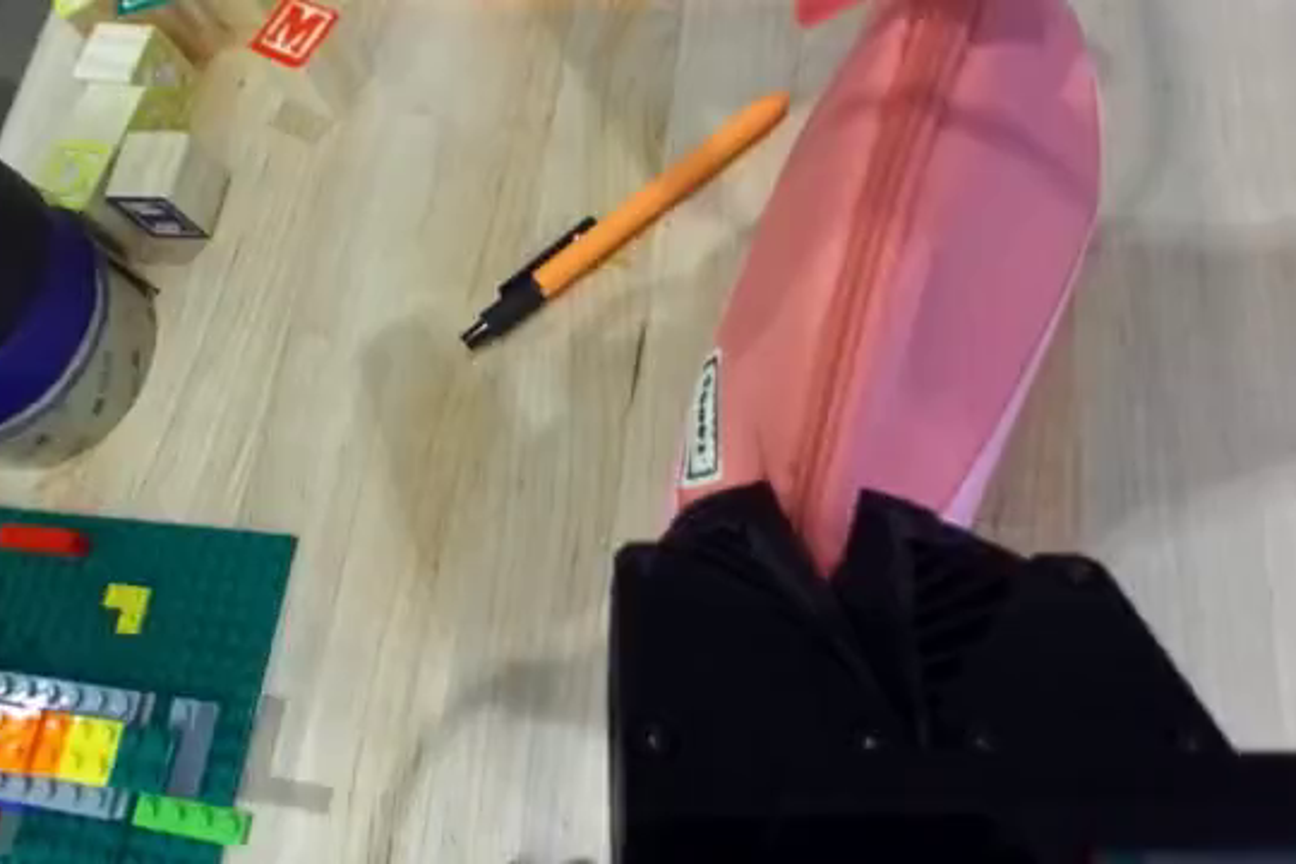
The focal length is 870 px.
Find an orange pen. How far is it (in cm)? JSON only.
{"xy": [622, 222], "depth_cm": 30.6}
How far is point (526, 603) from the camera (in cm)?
27.8
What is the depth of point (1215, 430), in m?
0.251
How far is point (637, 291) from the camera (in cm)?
30.5
